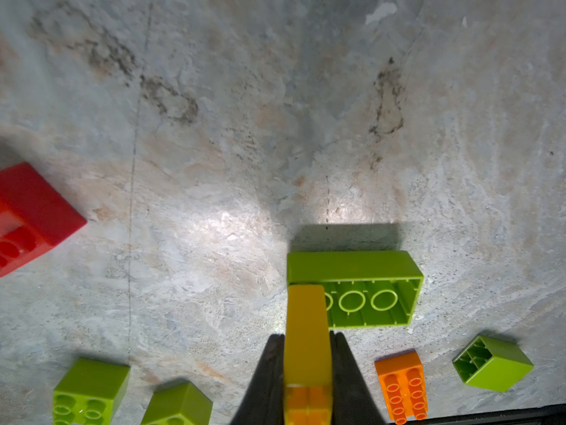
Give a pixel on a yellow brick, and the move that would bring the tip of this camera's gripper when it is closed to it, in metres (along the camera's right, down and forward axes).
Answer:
(305,323), offset (0.000, -0.013, -0.010)

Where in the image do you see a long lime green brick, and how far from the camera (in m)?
(368, 294), 0.112 m

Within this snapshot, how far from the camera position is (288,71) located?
0.093m

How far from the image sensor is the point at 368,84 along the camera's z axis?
0.095 meters

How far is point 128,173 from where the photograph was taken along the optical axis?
0.112m

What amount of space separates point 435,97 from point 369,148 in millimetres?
33

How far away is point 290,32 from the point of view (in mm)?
88

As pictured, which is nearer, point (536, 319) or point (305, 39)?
point (305, 39)

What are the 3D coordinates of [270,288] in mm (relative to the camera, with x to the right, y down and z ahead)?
(-7, 41, 141)

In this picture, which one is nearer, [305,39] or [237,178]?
[305,39]

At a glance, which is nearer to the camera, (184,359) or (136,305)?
(136,305)

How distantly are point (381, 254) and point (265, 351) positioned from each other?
0.236ft

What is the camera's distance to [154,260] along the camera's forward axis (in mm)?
132

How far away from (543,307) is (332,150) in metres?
0.185

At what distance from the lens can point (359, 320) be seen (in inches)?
4.73

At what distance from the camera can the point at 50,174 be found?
112 mm

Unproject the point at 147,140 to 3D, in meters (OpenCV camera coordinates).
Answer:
(-0.057, -0.028, 0.105)

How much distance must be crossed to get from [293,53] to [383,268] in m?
0.096

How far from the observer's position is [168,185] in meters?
0.114
